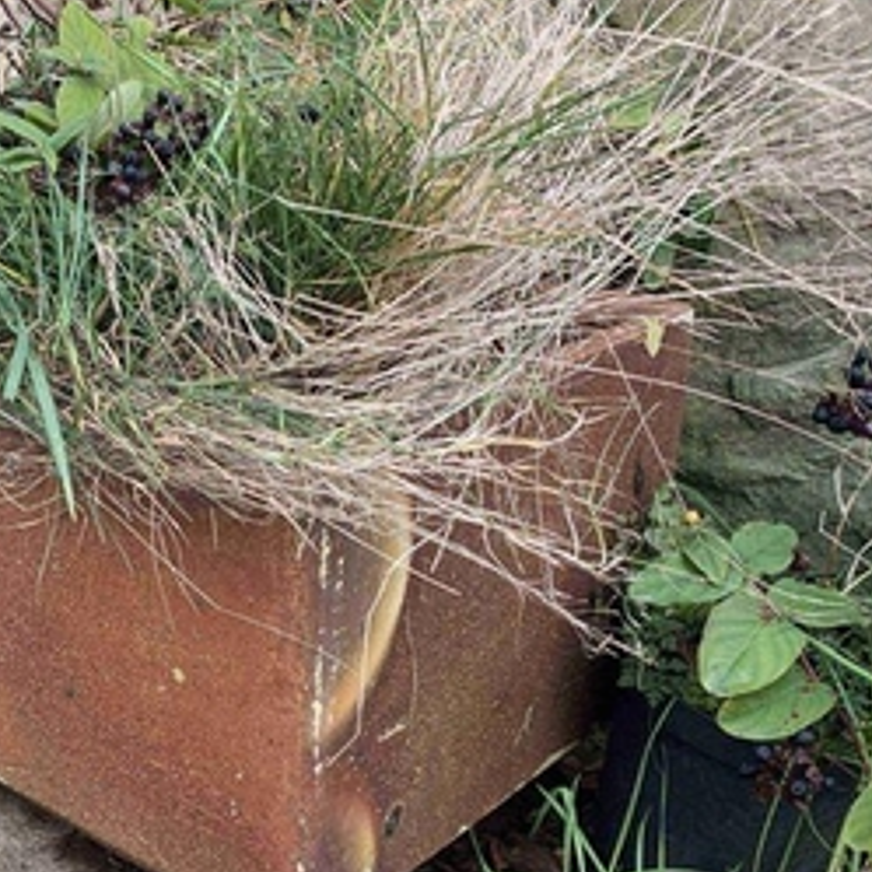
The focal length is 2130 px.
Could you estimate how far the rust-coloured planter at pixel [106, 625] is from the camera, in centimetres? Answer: approx. 157.6 centimetres
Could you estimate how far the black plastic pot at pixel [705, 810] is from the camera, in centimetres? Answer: approx. 168.2 centimetres
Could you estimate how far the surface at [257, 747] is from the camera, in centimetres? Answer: approx. 150.7 centimetres
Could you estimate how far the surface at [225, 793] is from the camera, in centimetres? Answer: approx. 154.0 centimetres
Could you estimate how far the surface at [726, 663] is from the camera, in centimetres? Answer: approx. 156.2 centimetres
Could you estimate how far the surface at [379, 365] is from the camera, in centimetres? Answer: approx. 149.8 centimetres
